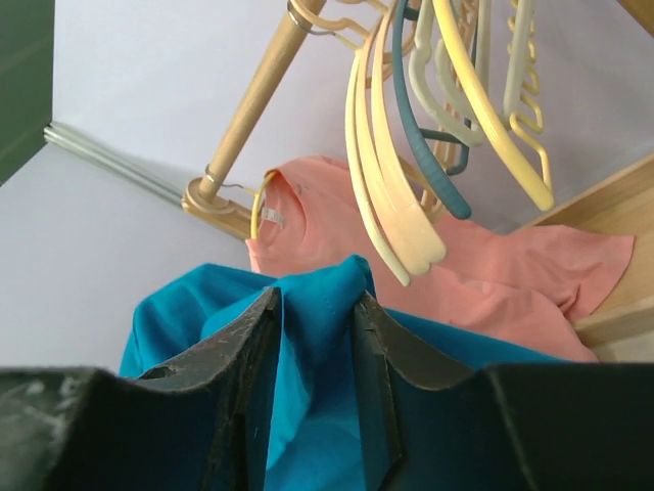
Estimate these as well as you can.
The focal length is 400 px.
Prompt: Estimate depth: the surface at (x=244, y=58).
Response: 68.2 cm.

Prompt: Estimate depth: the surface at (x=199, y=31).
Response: 66.4 cm.

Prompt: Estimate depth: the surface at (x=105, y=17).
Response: 68.5 cm.

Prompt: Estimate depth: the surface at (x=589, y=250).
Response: 60.2 cm.

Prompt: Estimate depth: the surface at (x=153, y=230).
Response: 94.6 cm.

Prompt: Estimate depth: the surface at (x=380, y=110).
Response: 30.8 cm.

